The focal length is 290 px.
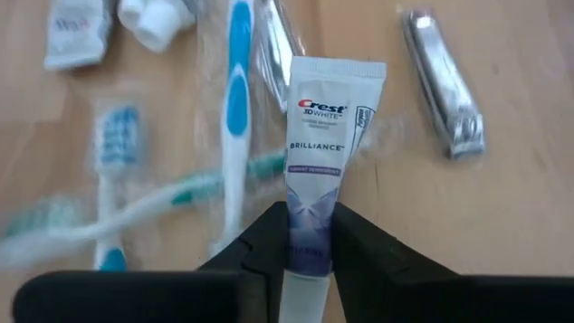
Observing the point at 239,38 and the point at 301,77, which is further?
the point at 239,38

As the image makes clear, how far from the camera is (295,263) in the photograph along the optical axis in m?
0.096

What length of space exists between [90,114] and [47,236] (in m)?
0.067

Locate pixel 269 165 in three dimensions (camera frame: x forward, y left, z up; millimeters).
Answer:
(127, 8, -2)

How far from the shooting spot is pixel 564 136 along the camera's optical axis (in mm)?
127

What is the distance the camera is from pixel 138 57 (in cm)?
15.6

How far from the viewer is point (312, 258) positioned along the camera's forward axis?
0.316 ft

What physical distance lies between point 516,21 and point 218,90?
6.04 inches

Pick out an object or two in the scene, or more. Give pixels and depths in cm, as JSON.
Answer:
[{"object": "small white Crest toothpaste tube", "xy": [325, 152], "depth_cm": 10.4}, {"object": "metal nail clipper", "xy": [443, 84], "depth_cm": 13.1}]

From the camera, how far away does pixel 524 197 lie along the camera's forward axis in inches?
4.75

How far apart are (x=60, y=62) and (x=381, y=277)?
0.178m

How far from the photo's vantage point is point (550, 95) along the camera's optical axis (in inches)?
5.25

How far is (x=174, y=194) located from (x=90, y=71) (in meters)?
0.094

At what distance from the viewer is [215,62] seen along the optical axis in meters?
0.151

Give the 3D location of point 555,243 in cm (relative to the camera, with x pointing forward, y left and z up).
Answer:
(11.5, -10.6, -3.2)

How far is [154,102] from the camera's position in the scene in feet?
0.484

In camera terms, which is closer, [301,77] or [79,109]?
[301,77]
